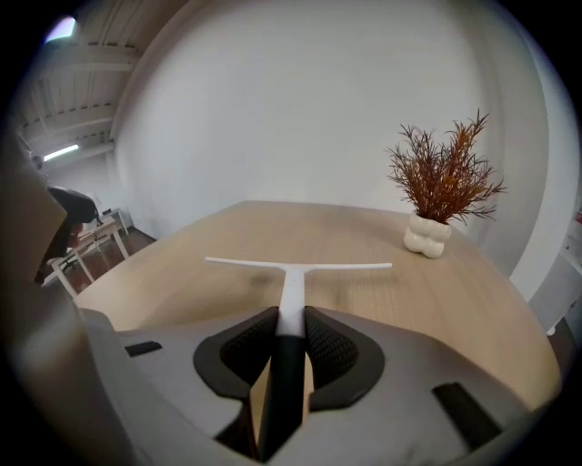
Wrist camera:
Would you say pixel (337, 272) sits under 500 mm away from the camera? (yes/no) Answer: yes
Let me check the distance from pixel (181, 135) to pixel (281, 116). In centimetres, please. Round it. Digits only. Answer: 85
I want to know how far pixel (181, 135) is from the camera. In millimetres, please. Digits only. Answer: 736
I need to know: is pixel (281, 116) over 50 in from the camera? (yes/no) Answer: no
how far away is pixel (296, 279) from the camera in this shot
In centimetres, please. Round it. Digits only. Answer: 13
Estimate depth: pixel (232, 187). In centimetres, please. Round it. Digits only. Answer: 77
